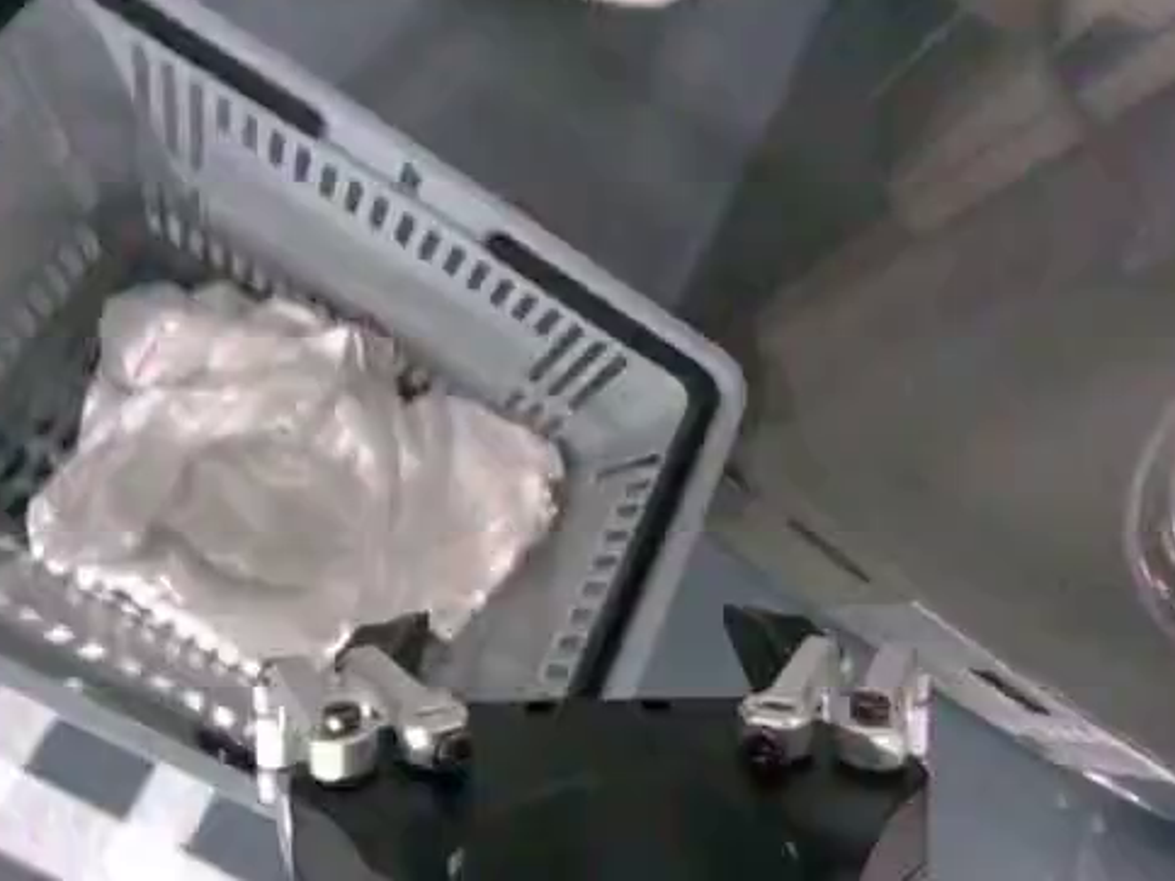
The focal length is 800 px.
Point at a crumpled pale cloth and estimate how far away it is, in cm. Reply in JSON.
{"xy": [294, 474], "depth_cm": 47.1}
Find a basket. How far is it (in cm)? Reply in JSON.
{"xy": [610, 401], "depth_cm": 46.2}
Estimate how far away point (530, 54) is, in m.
0.659
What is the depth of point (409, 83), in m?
0.612
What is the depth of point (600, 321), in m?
0.413
